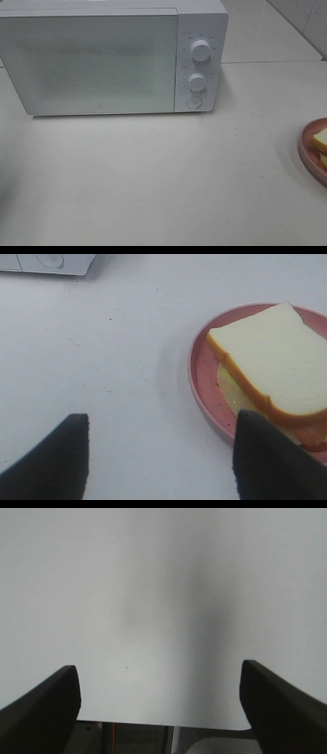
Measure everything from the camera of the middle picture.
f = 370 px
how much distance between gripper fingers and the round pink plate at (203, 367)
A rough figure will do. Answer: 30 cm from the fingertips.
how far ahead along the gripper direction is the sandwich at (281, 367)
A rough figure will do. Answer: I'd say 23 cm.
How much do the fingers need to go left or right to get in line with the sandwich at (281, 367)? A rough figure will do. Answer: 12 cm to the right to line up with the sandwich at (281, 367).
